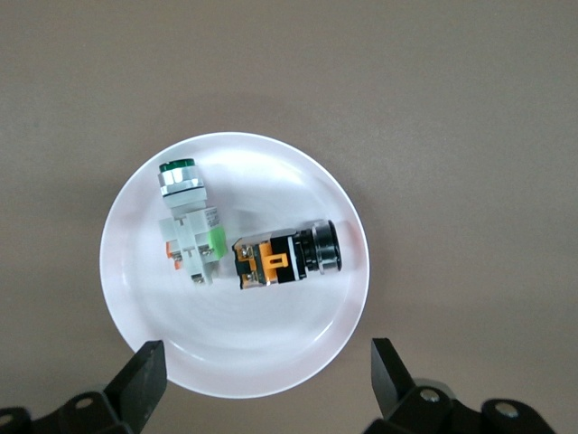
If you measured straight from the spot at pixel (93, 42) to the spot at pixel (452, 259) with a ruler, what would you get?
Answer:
I get 11.8 inches.
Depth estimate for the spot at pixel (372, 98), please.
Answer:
That's 9.6 inches.
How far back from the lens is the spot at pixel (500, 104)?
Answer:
9.4 inches.
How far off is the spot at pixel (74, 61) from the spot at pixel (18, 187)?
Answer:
Around 4.0 inches, point to point.
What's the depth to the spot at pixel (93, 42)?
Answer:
The spot at pixel (93, 42) sits about 9.6 inches away.
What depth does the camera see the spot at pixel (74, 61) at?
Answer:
Close to 9.7 inches.
